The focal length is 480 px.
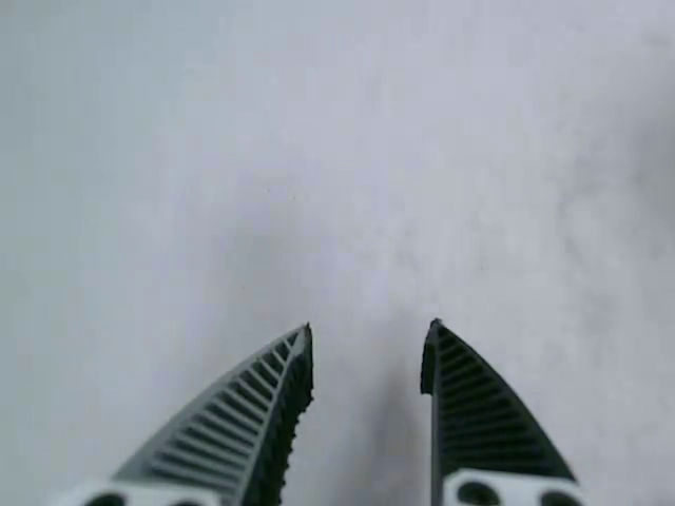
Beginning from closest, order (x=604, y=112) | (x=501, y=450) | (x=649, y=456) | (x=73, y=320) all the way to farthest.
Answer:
(x=501, y=450)
(x=649, y=456)
(x=604, y=112)
(x=73, y=320)

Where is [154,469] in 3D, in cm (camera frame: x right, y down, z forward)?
(-3.2, 3.7, 8.2)

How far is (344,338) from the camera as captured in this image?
0.18 m

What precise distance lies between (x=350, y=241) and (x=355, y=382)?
0.06m

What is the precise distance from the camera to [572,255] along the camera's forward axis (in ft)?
0.52

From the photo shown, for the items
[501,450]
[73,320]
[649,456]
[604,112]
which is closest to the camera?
[501,450]

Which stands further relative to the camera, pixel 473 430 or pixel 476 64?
pixel 476 64

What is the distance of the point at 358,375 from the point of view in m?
0.17

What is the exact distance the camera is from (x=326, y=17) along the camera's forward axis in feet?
0.83

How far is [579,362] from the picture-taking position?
14.7 centimetres

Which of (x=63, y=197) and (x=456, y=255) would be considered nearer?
(x=456, y=255)

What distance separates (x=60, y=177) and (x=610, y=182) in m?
0.29

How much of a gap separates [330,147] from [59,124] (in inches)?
7.78

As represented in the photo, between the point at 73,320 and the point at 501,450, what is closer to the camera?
the point at 501,450

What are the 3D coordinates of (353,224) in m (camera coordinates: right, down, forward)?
(0.007, -0.012, 0.197)

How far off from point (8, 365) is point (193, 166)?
0.446ft

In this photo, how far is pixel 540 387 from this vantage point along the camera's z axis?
148 mm

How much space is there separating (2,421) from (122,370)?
7.2 cm

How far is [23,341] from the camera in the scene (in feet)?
0.79

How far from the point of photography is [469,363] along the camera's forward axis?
4.39 inches

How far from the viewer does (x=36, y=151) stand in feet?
1.00

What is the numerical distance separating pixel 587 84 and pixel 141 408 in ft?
0.72

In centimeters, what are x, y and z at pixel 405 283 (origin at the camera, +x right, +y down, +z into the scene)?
(2.6, 1.1, 17.9)
